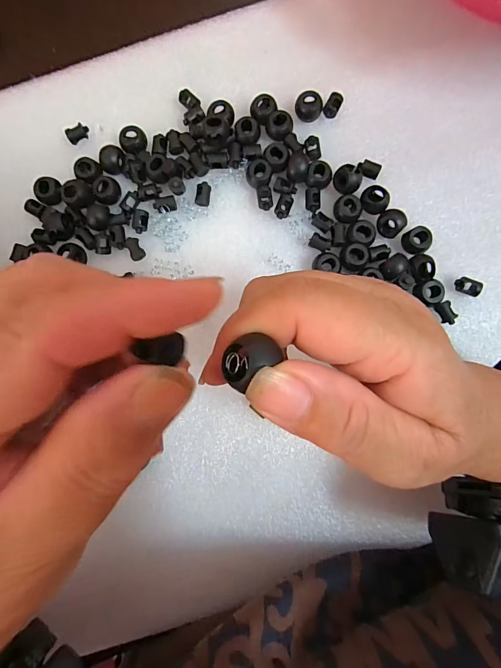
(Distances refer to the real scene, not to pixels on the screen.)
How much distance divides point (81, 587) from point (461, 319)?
277mm

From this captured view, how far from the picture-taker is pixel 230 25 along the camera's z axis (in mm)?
249

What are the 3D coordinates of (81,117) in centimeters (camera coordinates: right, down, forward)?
(-12.0, -15.3, 25.0)

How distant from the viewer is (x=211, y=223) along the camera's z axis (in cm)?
24.0

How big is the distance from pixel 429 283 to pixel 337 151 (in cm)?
10.8

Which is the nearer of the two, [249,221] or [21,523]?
[21,523]

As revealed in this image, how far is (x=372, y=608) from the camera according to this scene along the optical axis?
0.194m

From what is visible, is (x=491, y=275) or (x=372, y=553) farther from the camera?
(x=491, y=275)

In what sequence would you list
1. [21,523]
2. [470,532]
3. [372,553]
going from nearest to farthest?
[21,523] → [470,532] → [372,553]

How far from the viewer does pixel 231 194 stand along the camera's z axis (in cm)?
24.0

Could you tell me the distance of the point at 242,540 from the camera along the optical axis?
22.0 centimetres

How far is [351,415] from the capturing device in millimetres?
97

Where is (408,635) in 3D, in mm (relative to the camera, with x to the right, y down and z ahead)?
(72, 138, 162)

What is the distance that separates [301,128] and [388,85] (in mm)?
68

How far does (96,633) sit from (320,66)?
378 mm

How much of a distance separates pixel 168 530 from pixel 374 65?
336mm

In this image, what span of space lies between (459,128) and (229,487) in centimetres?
27.9

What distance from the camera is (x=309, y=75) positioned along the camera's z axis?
0.245m

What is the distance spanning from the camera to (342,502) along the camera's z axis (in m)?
0.220

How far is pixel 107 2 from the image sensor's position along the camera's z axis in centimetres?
36.2

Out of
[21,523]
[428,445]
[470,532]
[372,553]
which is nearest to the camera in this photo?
[21,523]

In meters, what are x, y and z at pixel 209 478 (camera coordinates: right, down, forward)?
(-0.026, 0.092, 0.225)

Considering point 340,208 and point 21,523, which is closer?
point 21,523
